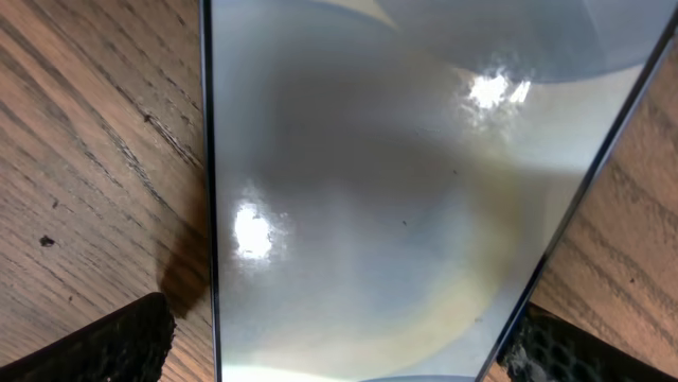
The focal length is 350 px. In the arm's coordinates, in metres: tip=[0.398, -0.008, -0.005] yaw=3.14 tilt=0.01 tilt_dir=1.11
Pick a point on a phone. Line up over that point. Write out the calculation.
Phone: at (415, 120)
Where the gripper would land: (336, 309)
Gap right in the image ≈ 0.017 m
Gap up in the image ≈ 0.054 m
Image right, in the arm's axes = (cos(yaw), sin(yaw)) = (cos(3.14), sin(3.14)) = (-1.000, 0.002)
Image up, in the arm's axes = (-sin(yaw), cos(yaw)) = (-0.002, -1.000)
Move = gap right · image right + gap up · image up = 0.017 · (-1.000, 0.002) + 0.054 · (-0.002, -1.000) = (-0.017, -0.054) m
Goal = tip + move = (0.398, -0.008) + (-0.017, -0.054) = (0.381, -0.062) m
Length of the move = √((-0.017)² + (-0.054)²) = 0.057 m
Lined up to begin with (within 0.02 m)? 0.057 ≥ 0.02, so no
